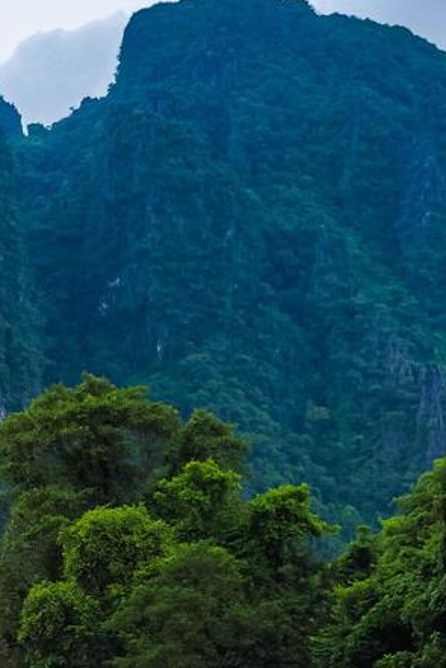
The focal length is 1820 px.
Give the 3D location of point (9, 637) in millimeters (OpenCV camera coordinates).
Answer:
(-6767, 9637, 57384)

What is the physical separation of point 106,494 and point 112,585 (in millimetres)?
7584

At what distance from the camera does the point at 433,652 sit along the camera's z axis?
140 feet

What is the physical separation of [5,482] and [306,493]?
11.9 metres

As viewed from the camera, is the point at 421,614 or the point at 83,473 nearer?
the point at 421,614

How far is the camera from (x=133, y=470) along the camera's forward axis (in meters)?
61.9

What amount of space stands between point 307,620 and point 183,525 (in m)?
6.22

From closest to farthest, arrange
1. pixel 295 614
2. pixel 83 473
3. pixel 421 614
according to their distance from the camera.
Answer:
pixel 421 614 → pixel 295 614 → pixel 83 473

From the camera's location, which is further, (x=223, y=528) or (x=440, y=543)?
(x=223, y=528)

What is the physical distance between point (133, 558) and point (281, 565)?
4.57 meters

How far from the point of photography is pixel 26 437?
60767 mm

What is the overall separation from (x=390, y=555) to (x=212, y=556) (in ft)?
17.6

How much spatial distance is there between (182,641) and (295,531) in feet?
24.6

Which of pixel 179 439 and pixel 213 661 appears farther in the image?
pixel 179 439

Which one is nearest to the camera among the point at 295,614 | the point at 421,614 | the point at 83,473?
the point at 421,614

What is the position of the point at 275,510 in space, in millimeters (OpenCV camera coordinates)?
(1613, 5366, 55497)

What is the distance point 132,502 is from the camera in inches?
2419

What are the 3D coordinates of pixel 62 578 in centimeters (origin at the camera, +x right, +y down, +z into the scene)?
(-514, 785, 5818)

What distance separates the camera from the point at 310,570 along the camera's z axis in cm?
5552

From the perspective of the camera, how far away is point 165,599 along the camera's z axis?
49.6 metres

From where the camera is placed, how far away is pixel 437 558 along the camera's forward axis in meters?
46.0

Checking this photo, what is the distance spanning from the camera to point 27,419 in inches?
2407

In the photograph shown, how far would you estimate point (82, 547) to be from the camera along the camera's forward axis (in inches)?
2134
